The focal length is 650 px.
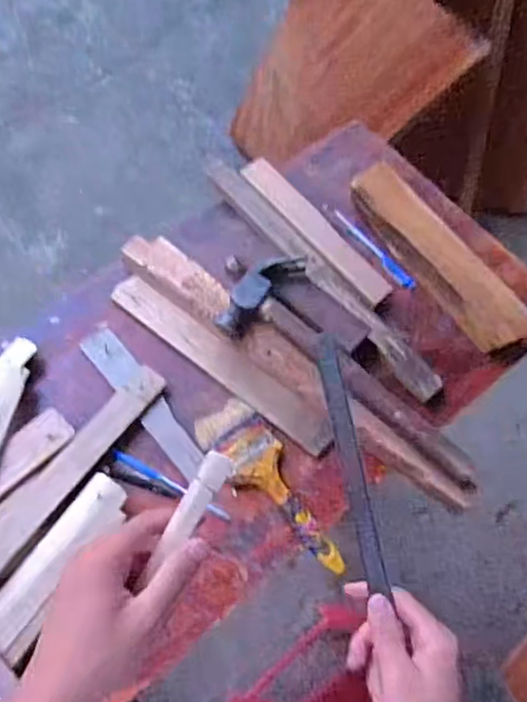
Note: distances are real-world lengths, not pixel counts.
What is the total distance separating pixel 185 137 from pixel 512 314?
1.532 meters

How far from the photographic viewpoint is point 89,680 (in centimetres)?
37.6

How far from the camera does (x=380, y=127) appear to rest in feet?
5.553

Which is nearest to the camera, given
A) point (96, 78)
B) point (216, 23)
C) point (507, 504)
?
point (507, 504)

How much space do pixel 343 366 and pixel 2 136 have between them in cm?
171.2

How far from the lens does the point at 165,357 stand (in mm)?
760

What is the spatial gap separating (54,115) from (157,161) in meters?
0.377

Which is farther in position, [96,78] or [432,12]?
[96,78]

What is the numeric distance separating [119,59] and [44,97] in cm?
33.0

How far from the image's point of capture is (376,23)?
63.36 inches

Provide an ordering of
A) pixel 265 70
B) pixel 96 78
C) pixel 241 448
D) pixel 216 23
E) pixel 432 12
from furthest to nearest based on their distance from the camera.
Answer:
1. pixel 216 23
2. pixel 96 78
3. pixel 265 70
4. pixel 432 12
5. pixel 241 448

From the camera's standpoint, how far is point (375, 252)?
834 millimetres

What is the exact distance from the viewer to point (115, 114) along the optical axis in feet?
6.850

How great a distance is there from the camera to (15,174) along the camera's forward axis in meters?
1.932

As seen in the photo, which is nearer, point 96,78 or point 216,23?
point 96,78

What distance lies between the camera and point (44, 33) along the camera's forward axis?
2.207 metres

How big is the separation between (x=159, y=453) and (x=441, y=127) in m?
1.463

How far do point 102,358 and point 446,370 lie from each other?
0.400 metres

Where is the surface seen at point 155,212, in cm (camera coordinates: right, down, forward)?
(-31.8, -40.7, 189.0)

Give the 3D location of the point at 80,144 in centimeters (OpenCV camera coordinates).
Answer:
(-57.2, -64.4, 199.3)

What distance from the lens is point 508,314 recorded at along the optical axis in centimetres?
78.1

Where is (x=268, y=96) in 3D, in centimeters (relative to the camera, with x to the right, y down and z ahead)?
(1.4, -74.4, 190.5)

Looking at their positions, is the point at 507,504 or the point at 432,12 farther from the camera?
the point at 507,504
